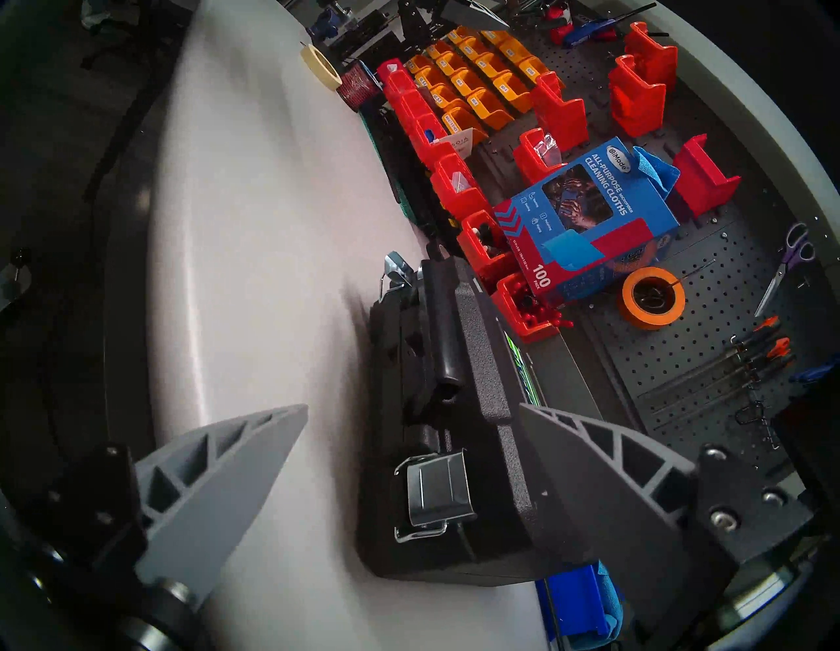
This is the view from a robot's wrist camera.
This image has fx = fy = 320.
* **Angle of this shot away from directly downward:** 69 deg
